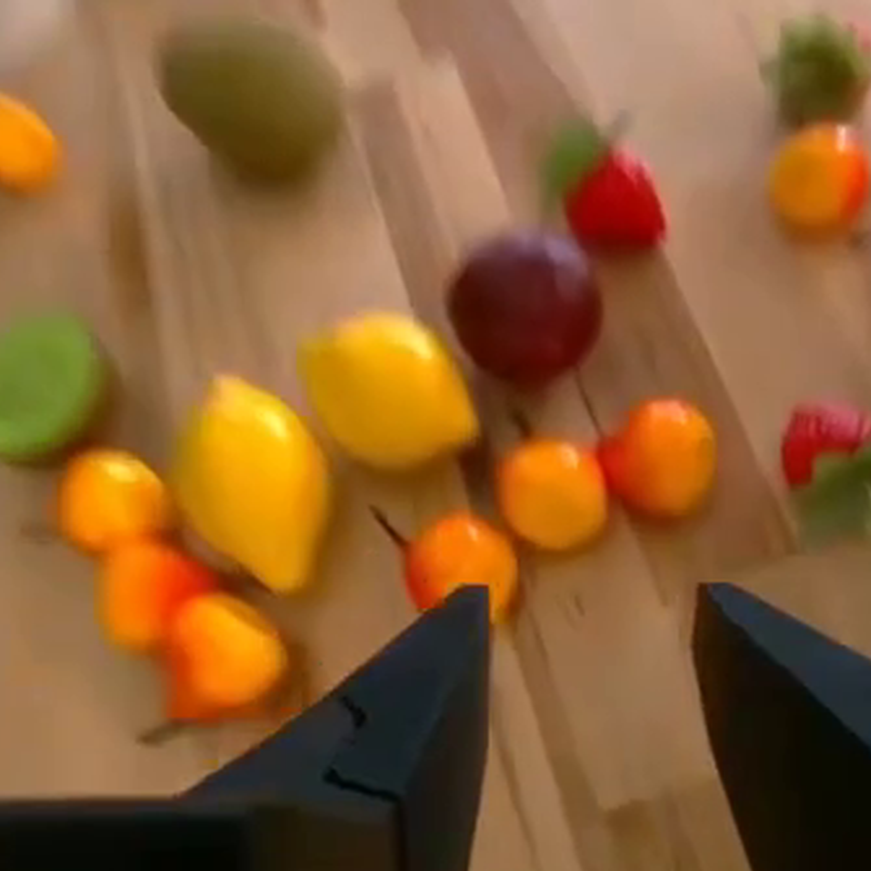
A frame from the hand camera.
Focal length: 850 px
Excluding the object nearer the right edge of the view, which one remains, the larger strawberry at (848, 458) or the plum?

The plum

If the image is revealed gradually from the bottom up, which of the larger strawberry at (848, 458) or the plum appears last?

The plum

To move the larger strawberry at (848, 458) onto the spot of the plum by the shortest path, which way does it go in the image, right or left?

Left

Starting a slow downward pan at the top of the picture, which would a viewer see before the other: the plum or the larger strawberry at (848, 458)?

The plum

